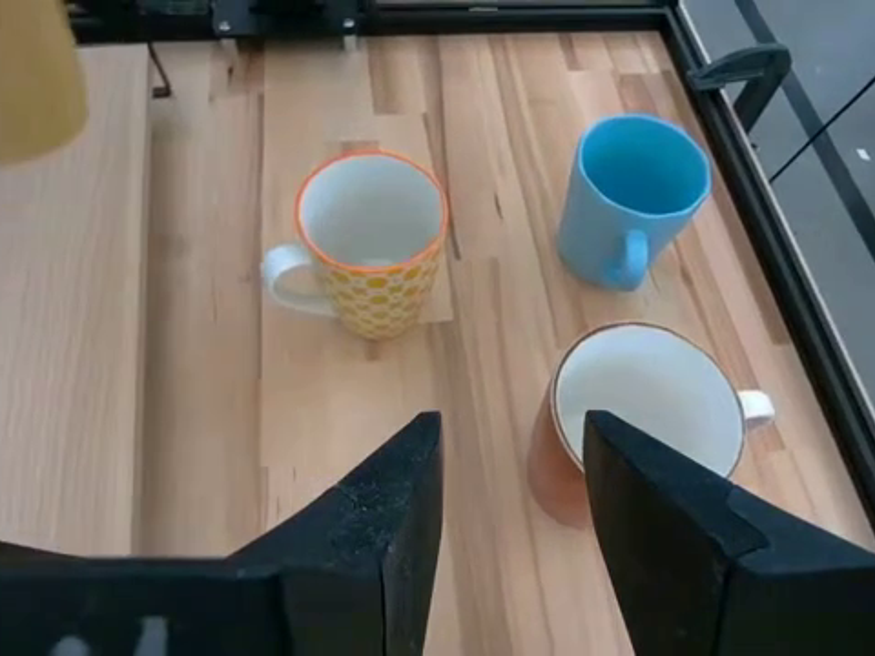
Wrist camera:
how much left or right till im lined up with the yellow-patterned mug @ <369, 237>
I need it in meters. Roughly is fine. 0.08 m to the left.
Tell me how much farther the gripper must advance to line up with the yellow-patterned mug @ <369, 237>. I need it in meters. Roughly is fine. 0.29 m.
